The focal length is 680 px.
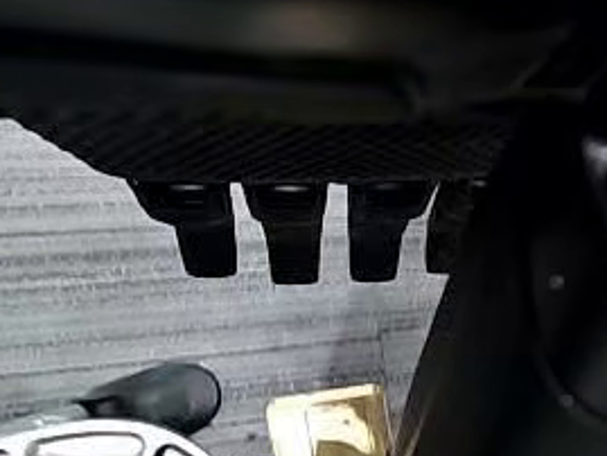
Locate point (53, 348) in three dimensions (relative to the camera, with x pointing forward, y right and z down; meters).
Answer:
(0.582, -0.210, 0.102)

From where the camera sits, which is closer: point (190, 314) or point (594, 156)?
point (594, 156)

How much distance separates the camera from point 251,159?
0.290 ft

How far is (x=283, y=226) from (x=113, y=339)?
476 millimetres

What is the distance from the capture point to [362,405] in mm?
611

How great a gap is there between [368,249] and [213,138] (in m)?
0.078

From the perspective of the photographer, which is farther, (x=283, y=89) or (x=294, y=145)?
(x=294, y=145)

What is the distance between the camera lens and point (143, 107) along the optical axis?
6.9 centimetres

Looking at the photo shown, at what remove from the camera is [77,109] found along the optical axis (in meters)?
0.073

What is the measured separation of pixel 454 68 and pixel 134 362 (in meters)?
0.571

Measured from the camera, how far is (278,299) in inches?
24.82

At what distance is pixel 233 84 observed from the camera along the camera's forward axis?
0.203 feet

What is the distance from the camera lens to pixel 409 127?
7.6cm

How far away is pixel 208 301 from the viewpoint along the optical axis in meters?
0.617

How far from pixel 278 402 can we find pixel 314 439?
46mm

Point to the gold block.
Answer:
[332, 450]

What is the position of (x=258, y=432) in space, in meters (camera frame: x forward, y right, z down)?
(0.589, -0.040, 0.180)

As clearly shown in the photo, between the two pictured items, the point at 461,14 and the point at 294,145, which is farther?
the point at 294,145
